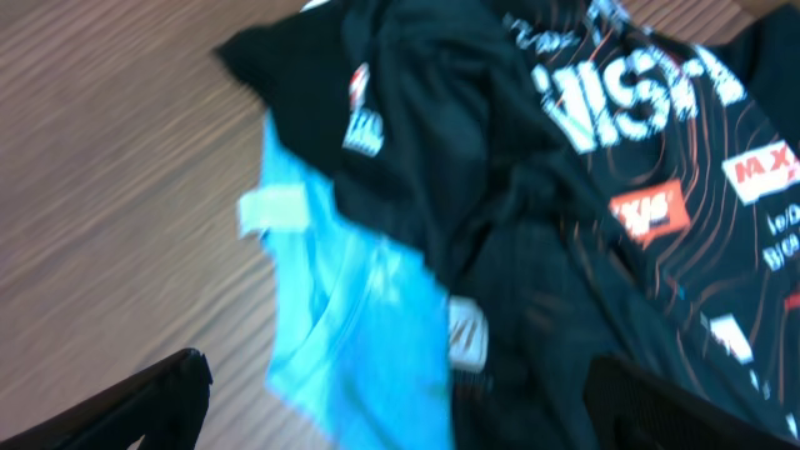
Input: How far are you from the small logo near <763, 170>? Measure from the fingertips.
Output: 254 mm
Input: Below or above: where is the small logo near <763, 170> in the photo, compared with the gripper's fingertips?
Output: above
